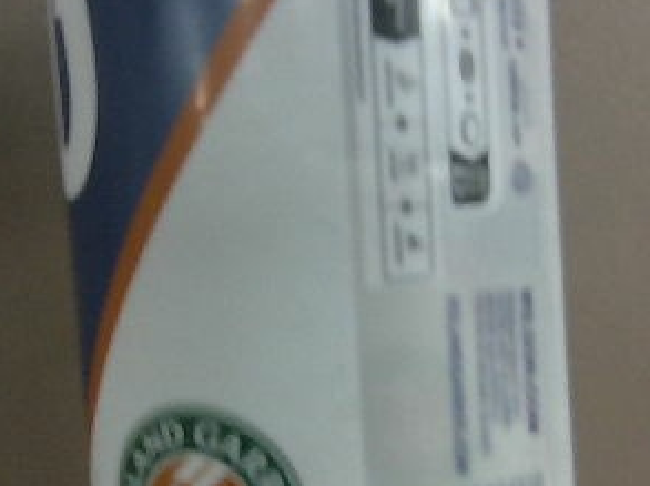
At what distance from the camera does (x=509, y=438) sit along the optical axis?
0.428 feet

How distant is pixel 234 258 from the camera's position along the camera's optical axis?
0.404 feet

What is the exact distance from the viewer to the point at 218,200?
12.4 cm

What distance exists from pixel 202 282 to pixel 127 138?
2.1cm

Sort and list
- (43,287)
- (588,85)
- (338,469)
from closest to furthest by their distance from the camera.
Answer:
(338,469) → (43,287) → (588,85)

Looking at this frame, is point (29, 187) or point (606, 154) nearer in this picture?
point (29, 187)

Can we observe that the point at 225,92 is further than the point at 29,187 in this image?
No

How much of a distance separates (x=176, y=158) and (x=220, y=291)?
1.7 cm

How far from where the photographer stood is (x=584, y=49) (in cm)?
21.4

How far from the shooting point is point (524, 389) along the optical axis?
0.132m

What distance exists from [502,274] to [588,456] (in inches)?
3.79

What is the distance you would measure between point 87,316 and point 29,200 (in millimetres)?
59

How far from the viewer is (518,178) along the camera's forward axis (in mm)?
133

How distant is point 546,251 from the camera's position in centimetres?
13.9

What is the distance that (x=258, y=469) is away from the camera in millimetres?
123

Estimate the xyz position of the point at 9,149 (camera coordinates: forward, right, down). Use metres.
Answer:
(0.186, -0.057, -0.017)

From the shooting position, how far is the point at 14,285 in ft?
0.608

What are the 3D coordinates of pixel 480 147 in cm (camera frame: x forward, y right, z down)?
(12.9, 1.9, -1.2)

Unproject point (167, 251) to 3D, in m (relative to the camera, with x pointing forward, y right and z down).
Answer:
(0.126, -0.019, 0.001)

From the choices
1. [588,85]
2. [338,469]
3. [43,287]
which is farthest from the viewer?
[588,85]

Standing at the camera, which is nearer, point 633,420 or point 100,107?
point 100,107

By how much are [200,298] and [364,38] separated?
36 mm
